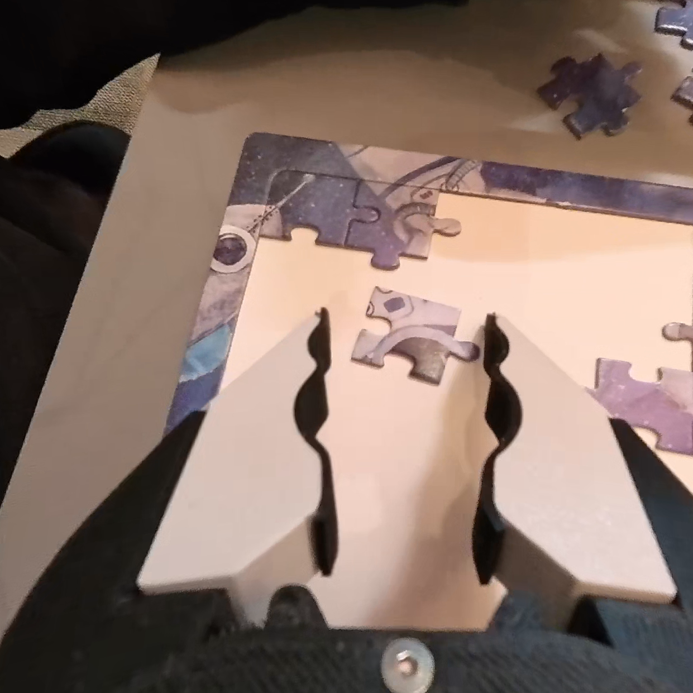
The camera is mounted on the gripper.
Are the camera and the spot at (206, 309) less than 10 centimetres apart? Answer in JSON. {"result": false}
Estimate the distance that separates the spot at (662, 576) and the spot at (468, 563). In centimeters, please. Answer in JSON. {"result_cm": 8.3}
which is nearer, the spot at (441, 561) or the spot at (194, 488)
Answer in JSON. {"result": "spot at (194, 488)"}
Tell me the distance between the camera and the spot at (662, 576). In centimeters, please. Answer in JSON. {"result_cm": 5.6}
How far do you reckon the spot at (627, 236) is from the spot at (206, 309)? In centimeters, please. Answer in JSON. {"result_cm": 15.3}
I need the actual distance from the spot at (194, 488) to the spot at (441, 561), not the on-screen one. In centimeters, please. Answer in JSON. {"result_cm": 8.8}
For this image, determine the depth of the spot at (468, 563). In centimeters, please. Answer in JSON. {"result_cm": 13.2}
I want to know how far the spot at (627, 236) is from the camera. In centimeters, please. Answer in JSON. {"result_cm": 15.0}
